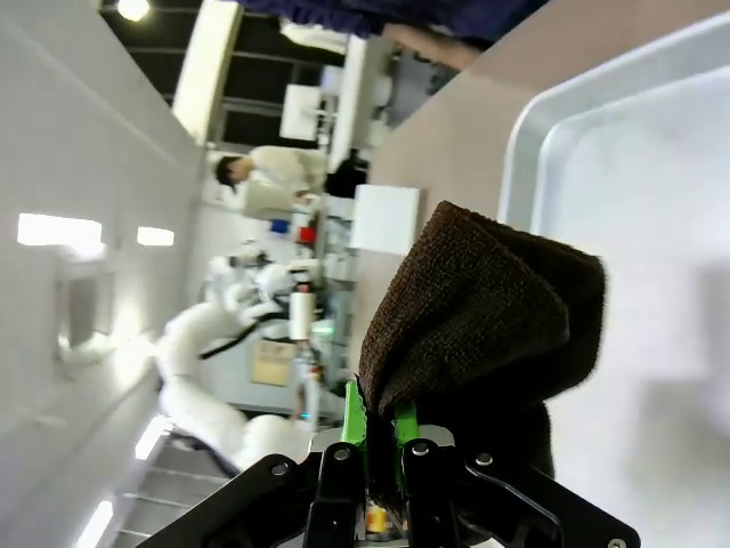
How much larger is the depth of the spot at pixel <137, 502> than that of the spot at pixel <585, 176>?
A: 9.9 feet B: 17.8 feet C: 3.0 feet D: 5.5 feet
A
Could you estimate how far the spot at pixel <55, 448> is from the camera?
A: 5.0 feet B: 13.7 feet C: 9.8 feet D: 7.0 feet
D
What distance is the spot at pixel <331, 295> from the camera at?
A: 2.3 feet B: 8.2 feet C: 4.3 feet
B
